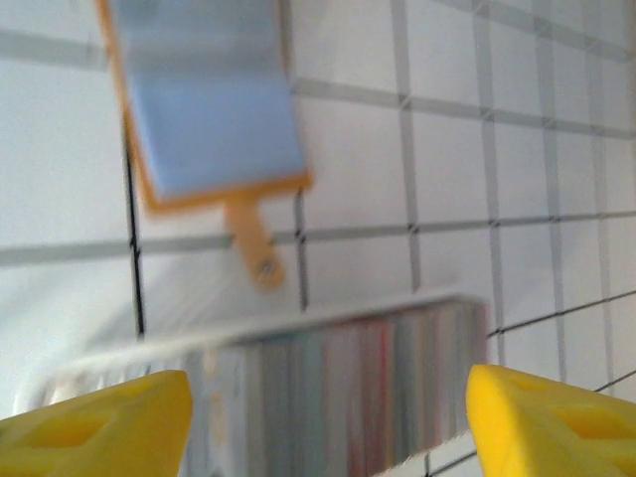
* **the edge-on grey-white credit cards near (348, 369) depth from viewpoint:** 208 millimeters.
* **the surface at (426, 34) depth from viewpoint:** 320 millimeters.
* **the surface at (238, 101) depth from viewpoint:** 230 millimeters.
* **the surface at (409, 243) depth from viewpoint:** 307 millimeters.
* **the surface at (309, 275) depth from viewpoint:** 262 millimeters.
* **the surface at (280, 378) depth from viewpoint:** 188 millimeters.
